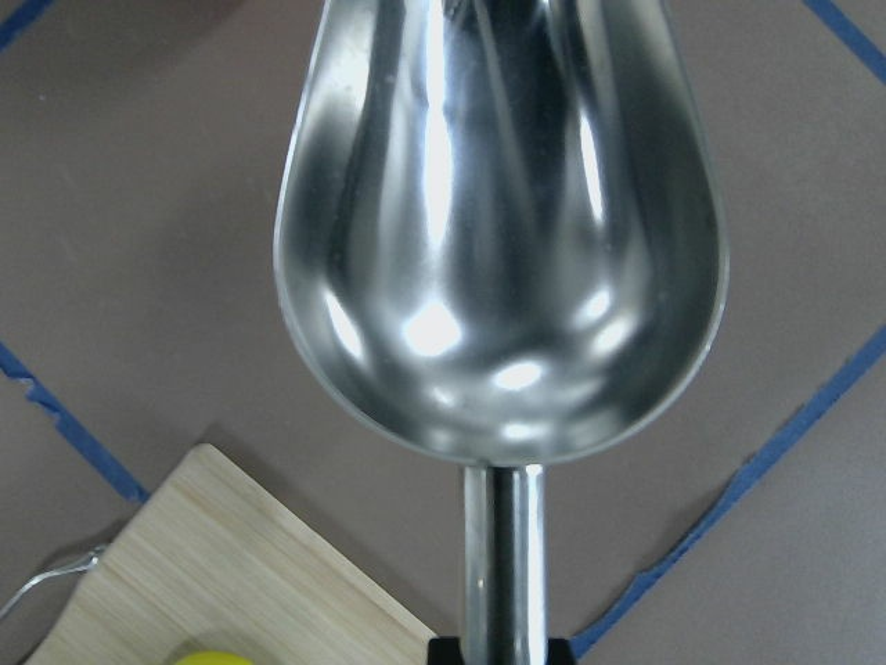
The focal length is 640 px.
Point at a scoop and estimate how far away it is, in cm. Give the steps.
Location: (500, 241)
Edges: (291, 332), (713, 332)
Size in pixels = 713 - 291 = 422 px
Real size ≈ 9.9 cm
Distance = focal length * real size / size in pixels = 640 * 9.9 / 422 = 15.0 cm
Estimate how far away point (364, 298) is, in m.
0.14
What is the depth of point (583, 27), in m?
0.16
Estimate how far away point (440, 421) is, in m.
0.13
